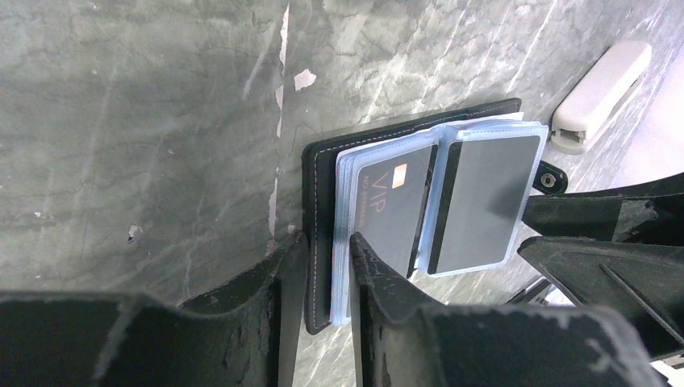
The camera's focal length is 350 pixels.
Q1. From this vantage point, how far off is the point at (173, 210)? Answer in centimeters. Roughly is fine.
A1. About 11 centimeters

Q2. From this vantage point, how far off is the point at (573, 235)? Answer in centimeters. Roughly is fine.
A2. About 21 centimeters

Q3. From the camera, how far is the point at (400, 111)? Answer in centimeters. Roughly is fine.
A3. About 16 centimeters

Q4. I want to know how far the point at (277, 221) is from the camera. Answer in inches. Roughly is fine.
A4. About 5 inches

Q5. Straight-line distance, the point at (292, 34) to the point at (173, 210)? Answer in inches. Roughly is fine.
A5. About 3 inches

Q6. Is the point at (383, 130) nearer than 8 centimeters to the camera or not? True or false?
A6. False

